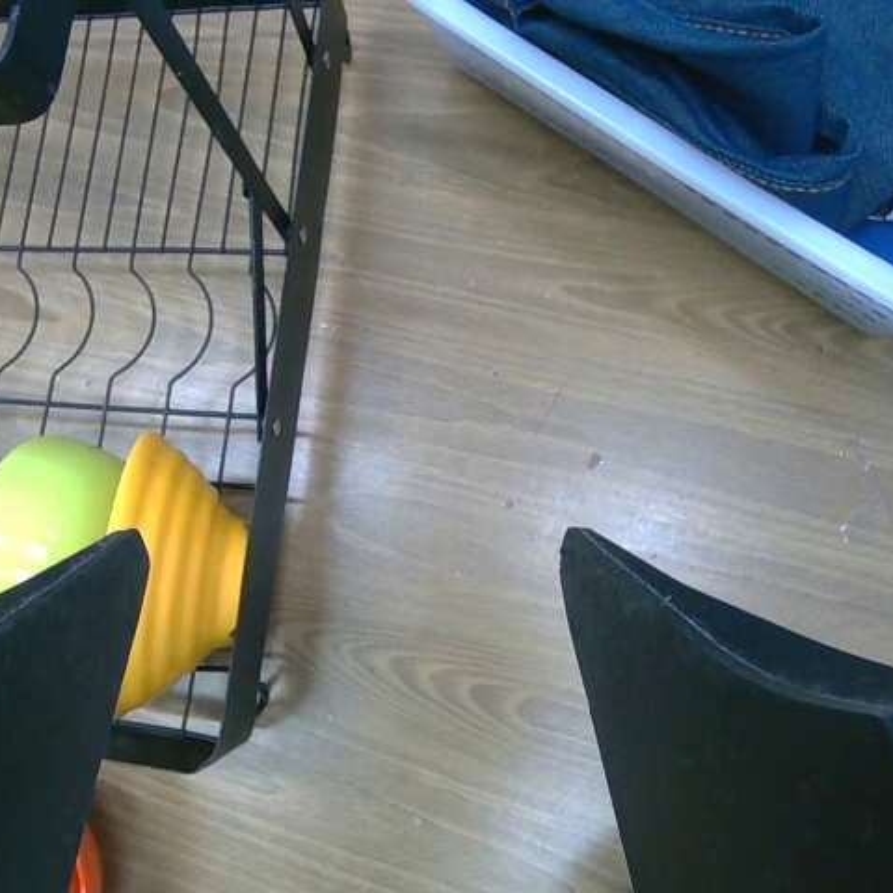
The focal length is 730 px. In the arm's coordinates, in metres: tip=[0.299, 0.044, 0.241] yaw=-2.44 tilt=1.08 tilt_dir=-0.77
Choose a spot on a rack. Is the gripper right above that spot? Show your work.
Rack: pixel (90, 270)
Going straight down, the gripper lands at: (447, 577)
Gap right in the picture ≈ -0.207 m
Gap up in the picture ≈ 0.183 m
Picture right, in the arm's axes = (cos(yaw), sin(yaw)) = (cos(-2.44), sin(-2.44)) = (-0.764, -0.645)
Picture up, in the arm's axes = (-sin(yaw), cos(yaw)) = (0.645, -0.764)
Move = gap right × picture right + gap up × picture up = -0.207 × (-0.764, -0.645) + 0.183 × (0.645, -0.764) = (0.276, -0.006) m
New position = tip + move = (0.299, 0.044) + (0.276, -0.006) = (0.575, 0.038) m
Length of the move = √(0.276² + (-0.006)²) = 0.276 m
Lined up (within 0.02 m)? 0.276 ≥ 0.02, so no
